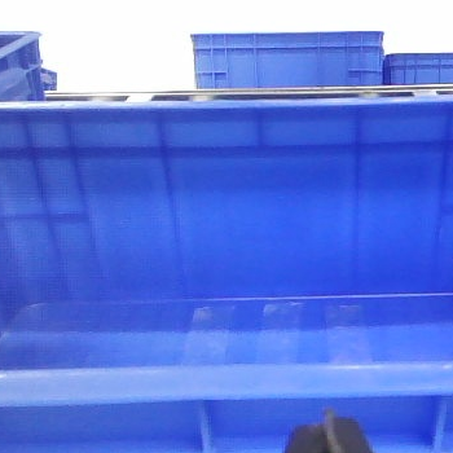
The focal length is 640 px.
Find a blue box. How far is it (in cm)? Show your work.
Position in the image: (260, 58)
Edges: (195, 61), (382, 58)
Size in pixels = √((382 − 195)² + (61 − 58)²) = 187 px
True size ≈ 39.6 cm
Distance = focal length × true size ÷ size in pixels = 640 × 39.6 ÷ 187 = 135.5 cm
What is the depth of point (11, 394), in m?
0.174
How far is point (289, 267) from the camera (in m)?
0.505
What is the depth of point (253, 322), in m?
0.493
